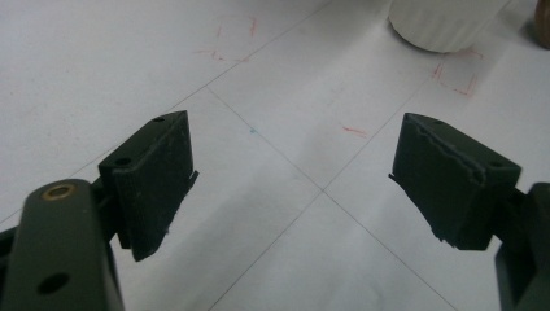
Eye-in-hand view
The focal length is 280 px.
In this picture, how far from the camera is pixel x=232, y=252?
Seen from the camera, pixel x=232, y=252 lies at a depth of 5.0 inches.

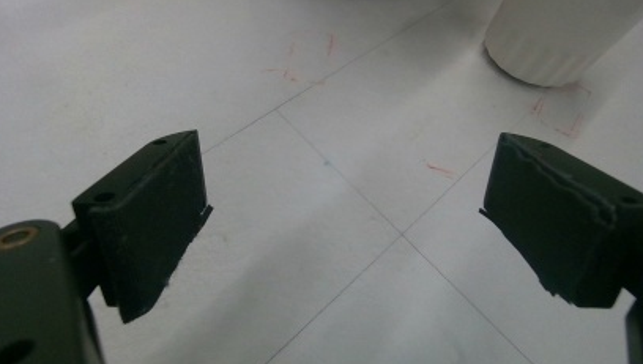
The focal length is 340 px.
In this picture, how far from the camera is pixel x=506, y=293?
Seen from the camera, pixel x=506, y=293 lies at a depth of 5.8 inches.

